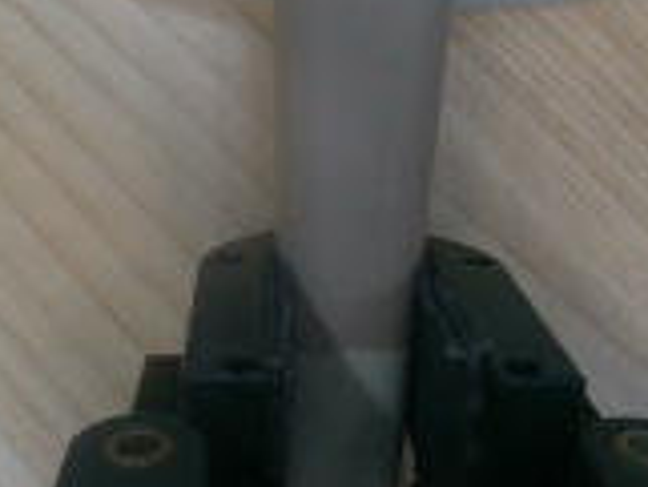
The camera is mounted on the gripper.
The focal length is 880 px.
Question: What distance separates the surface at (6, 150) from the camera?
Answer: It's 11.5 cm away.

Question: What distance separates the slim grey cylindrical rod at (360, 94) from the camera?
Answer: It's 7.7 cm away.

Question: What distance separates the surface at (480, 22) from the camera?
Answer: It's 13.2 cm away.

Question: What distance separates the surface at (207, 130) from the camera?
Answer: It's 12.1 cm away.

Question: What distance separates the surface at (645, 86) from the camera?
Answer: It's 13.4 cm away.

